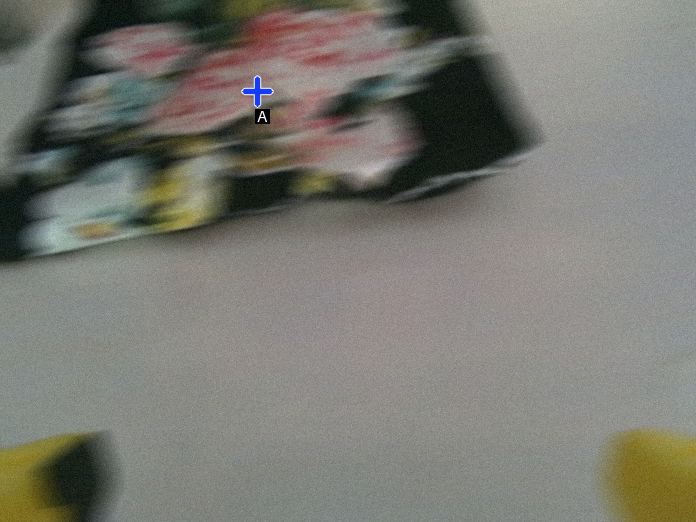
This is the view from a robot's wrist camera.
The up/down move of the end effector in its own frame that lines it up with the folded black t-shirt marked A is 4.5 centimetres up.
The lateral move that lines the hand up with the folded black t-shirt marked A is 4.6 centimetres to the left.
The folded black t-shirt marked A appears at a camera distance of 23.9 centimetres.
